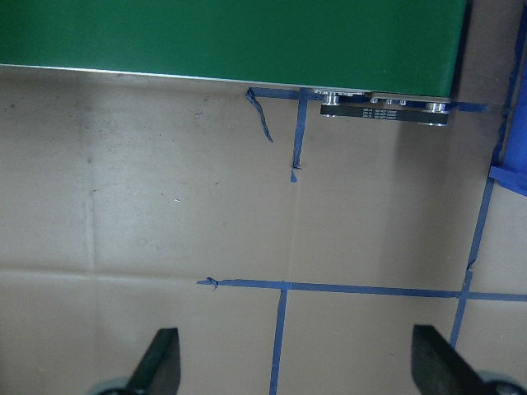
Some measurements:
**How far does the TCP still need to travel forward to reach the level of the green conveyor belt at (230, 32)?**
It's 8.4 inches.

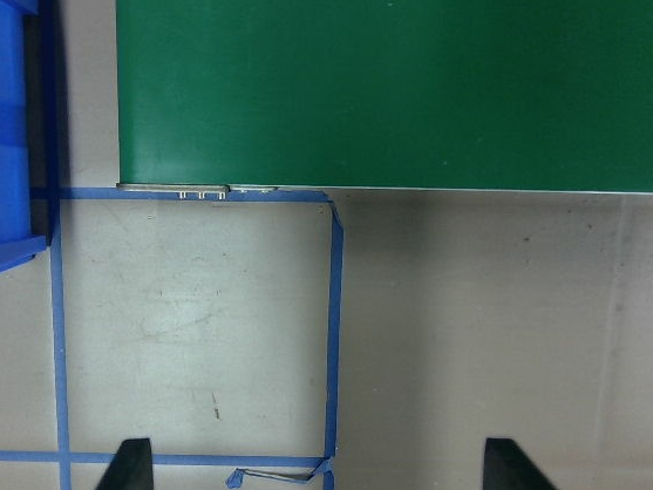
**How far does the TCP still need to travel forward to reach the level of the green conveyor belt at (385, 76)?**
It's 9.2 inches.

